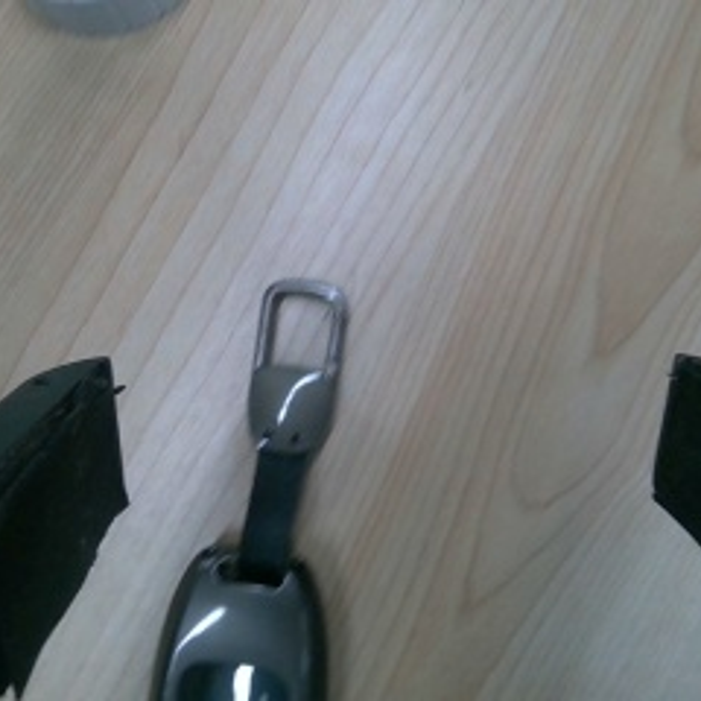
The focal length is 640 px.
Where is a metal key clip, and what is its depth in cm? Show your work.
Pixel: (290, 389)
Edge pixels: (285, 451), (308, 280)
Span in the image = sqrt((308 - 285)^2 + (451 - 280)^2) = 173 px
Real span: about 4.2 cm
Depth = focal length * real span / span in the image = 640 * 4.2 / 173 = 15.5 cm
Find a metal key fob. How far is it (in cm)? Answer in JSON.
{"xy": [243, 644], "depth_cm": 13.9}
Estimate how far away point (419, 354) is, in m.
0.158
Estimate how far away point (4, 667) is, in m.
0.065
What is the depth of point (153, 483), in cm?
16.0
